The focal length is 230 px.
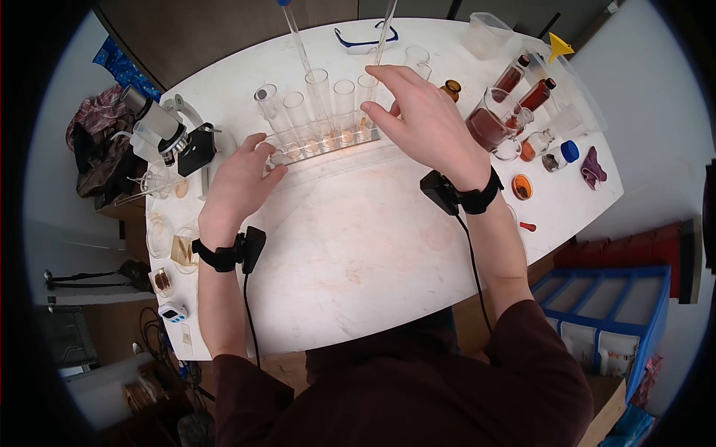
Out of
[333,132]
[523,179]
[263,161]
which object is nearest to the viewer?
[263,161]

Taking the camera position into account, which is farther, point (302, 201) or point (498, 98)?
point (498, 98)

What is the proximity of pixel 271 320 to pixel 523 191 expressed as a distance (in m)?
0.58

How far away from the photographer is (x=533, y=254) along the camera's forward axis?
41.9cm

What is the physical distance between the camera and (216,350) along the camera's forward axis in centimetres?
25.5

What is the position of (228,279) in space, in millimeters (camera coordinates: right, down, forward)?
(-211, 91, 278)

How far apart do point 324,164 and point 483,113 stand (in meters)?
0.32

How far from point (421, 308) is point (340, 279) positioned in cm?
15.5

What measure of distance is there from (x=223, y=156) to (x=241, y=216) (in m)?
0.23

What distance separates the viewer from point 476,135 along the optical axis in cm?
39.6

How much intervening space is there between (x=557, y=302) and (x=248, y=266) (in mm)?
1309

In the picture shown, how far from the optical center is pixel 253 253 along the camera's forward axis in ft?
1.00

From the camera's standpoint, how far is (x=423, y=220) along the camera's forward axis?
1.355 ft

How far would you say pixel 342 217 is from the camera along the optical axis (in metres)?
0.40

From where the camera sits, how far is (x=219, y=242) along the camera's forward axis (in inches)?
9.44

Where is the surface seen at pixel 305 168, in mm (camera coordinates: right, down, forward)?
(-127, -93, 413)

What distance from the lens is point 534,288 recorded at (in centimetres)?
115.8

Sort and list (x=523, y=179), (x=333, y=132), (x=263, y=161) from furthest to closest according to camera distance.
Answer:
(x=523, y=179)
(x=333, y=132)
(x=263, y=161)

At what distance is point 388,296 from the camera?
1.261 feet

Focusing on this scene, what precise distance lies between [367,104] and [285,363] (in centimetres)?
132.6

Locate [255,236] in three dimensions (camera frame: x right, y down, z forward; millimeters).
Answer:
(-169, 27, 298)

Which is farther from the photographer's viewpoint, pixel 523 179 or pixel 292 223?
pixel 523 179

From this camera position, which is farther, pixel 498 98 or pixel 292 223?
pixel 498 98
